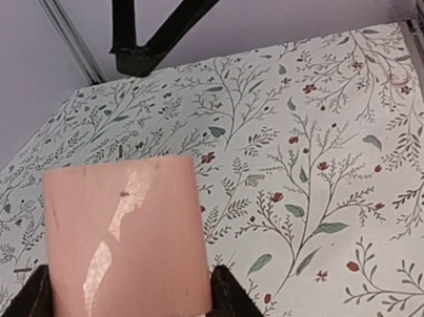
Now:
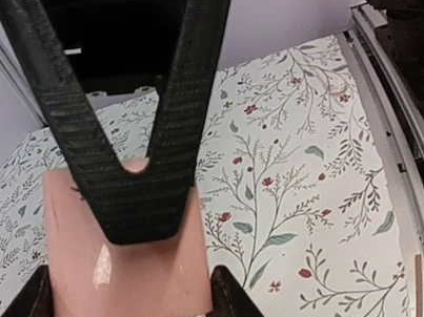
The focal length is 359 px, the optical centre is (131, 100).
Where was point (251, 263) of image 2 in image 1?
[300, 249]
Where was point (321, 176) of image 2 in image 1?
[377, 168]
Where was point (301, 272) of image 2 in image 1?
[349, 265]
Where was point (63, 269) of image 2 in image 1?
moved
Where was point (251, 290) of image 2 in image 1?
[298, 276]
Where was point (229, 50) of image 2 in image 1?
[290, 26]
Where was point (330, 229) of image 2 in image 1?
[382, 224]
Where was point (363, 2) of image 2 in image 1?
out of view
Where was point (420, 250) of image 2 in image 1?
out of view
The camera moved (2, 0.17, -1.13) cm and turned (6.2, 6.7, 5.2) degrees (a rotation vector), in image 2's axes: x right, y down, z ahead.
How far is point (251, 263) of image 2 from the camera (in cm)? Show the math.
Match in image 1: (300, 249)
Lens distortion: too large to triangulate
Depth ≈ 26.8 cm
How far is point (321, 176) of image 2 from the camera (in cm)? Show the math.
Match in image 1: (377, 168)
Lens distortion: too large to triangulate
Depth ≈ 30.2 cm
